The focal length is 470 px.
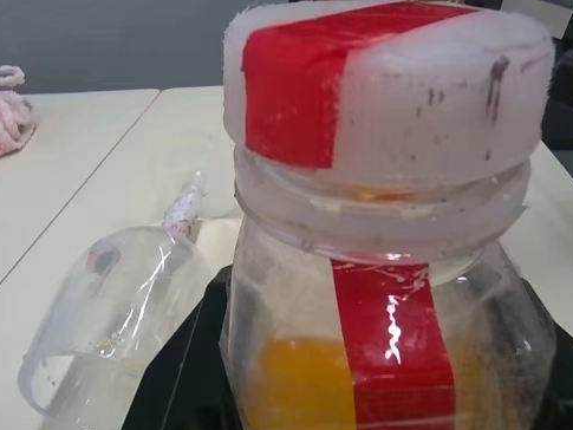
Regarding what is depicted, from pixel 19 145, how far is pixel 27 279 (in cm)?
22.0

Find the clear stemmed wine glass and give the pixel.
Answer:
(115, 326)

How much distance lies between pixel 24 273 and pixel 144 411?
29.8 cm

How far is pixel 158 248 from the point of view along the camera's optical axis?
23.3 cm

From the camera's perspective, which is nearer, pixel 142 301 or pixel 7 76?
pixel 142 301

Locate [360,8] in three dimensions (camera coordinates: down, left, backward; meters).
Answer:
(-0.029, -0.011, -0.066)

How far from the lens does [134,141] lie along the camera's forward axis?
1.563ft

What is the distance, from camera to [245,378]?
0.06 m

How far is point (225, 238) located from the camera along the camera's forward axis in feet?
1.07

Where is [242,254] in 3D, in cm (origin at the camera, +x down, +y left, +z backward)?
(0.6, 0.6, -6.9)

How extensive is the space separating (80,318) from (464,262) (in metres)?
0.17

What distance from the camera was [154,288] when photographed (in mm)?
216

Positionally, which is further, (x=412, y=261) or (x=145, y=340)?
(x=145, y=340)

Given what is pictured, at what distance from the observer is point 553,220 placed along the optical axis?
313mm

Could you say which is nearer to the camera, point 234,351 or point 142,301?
point 234,351

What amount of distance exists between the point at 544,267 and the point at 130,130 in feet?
1.34

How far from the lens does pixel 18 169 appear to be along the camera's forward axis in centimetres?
44.2

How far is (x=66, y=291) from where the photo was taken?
0.21 m
